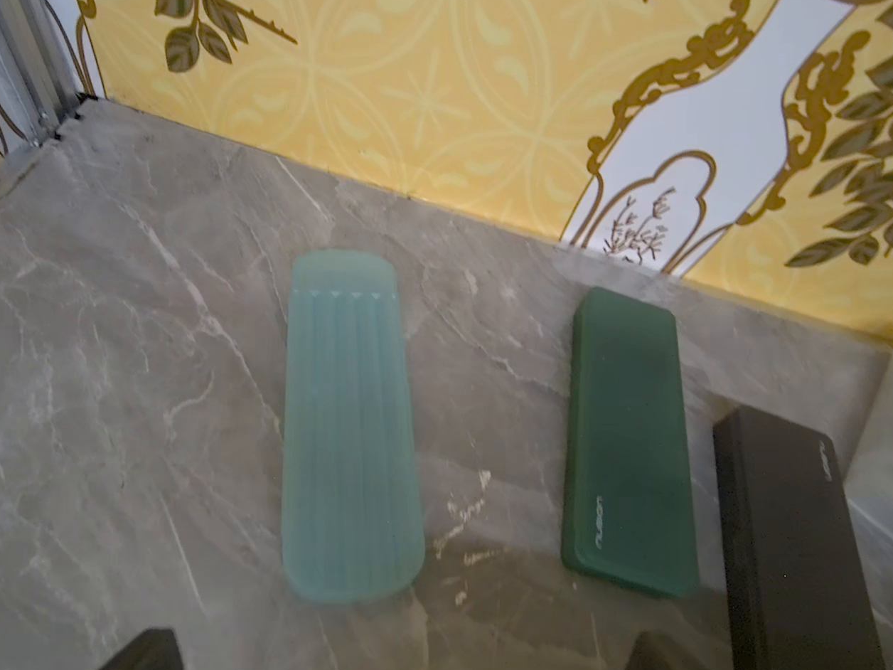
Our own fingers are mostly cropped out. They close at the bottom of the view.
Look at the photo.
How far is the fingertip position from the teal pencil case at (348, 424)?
~20.6 cm.

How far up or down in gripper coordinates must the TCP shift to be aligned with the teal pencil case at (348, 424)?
6.5 cm down.

